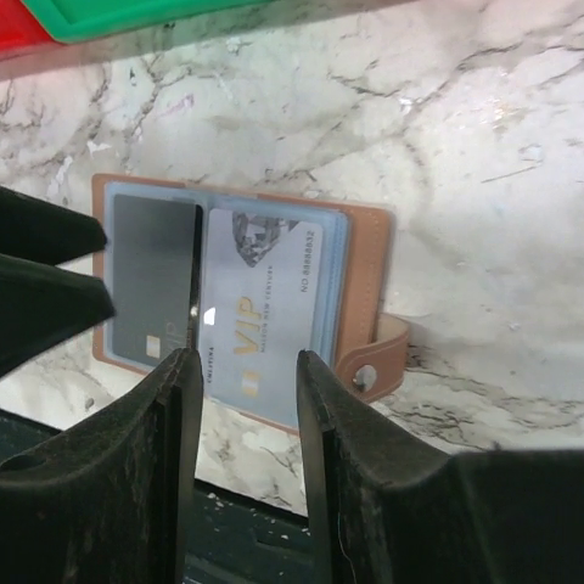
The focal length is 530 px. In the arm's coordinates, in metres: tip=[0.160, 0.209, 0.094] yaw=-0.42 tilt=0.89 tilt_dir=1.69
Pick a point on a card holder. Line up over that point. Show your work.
Card holder: pixel (382, 352)
Going straight down, the gripper lands at: (356, 317)
Error right in the picture ≈ 0.019 m
Error up in the picture ≈ -0.007 m
Picture right, in the arm's axes = (cos(yaw), sin(yaw)) = (cos(-0.42), sin(-0.42)) = (0.913, -0.408)
Picture up, in the arm's axes = (-sin(yaw), cos(yaw)) = (0.408, 0.913)
Move = error right · picture right + error up · picture up = 0.019 · (0.913, -0.408) + (-0.007) · (0.408, 0.913) = (0.014, -0.014) m
New position = tip + move = (0.160, 0.209) + (0.014, -0.014) = (0.174, 0.195) m
Distance to move = √(0.014² + (-0.014)²) = 0.01980 m
Lined up already (within 0.02 m)? 0.01980 < 0.02, so yes
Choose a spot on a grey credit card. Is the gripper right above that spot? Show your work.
Grey credit card: pixel (157, 225)
Going straight down, the gripper lands at: (356, 317)
Error right in the picture ≈ -0.099 m
Error up in the picture ≈ 0.037 m
Picture right, in the arm's axes = (cos(yaw), sin(yaw)) = (cos(-0.42), sin(-0.42)) = (0.913, -0.408)
Picture up, in the arm's axes = (-sin(yaw), cos(yaw)) = (0.408, 0.913)
Move = error right · picture right + error up · picture up = -0.099 · (0.913, -0.408) + 0.037 · (0.408, 0.913) = (-0.075, 0.074) m
New position = tip + move = (0.160, 0.209) + (-0.075, 0.074) = (0.085, 0.283) m
Distance to move = √((-0.075)² + 0.074²) = 0.105 m
Lined up (within 0.02 m)? 0.105 ≥ 0.02, so no
